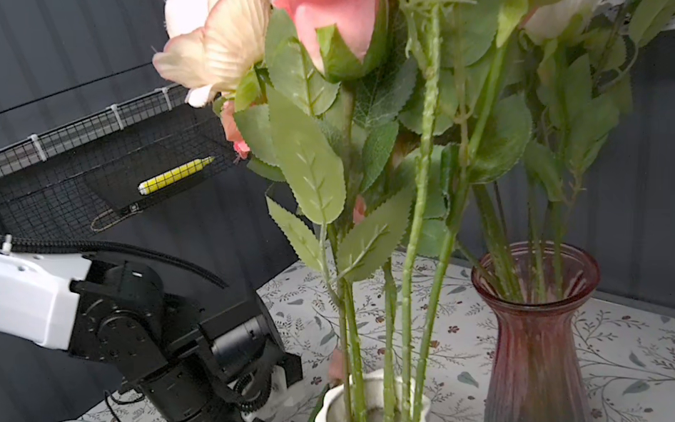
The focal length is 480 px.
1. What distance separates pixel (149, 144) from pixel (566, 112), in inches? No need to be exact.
25 in.
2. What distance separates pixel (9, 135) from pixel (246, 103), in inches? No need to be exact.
22 in.
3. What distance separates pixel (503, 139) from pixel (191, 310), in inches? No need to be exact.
11 in.
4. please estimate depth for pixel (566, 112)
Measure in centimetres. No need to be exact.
40 cm.
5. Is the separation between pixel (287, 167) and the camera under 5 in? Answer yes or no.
No.
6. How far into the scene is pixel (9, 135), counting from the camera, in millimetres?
662 mm.
